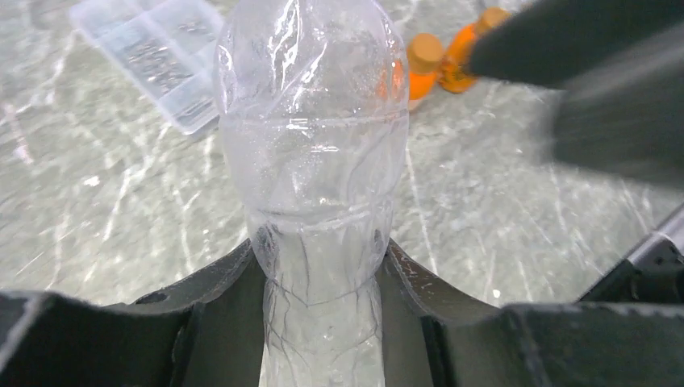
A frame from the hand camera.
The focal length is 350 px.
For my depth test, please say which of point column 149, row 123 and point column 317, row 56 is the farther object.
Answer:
point column 149, row 123
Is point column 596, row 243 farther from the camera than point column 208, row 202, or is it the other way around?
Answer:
point column 596, row 243
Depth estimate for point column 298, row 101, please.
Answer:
84 millimetres
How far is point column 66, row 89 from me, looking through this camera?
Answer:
409 millimetres
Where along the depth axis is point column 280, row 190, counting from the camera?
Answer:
87 millimetres
